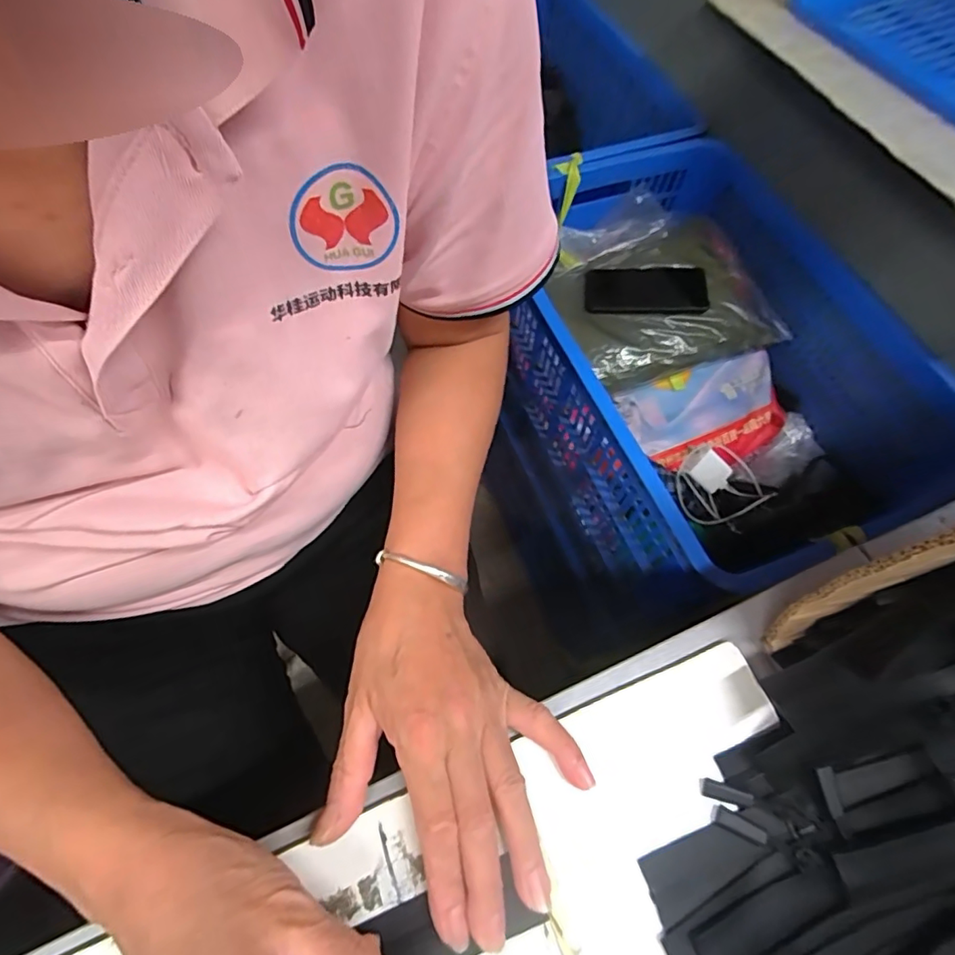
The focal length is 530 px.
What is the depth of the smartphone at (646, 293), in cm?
77.4
